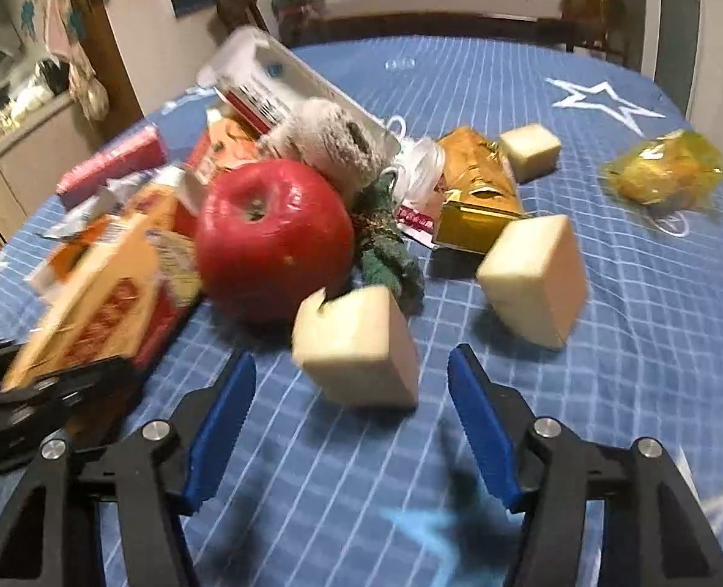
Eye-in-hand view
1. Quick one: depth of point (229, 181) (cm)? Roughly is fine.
16 centimetres
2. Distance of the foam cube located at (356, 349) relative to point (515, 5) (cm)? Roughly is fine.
132 centimetres
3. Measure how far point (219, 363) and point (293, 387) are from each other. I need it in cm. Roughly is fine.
4 centimetres
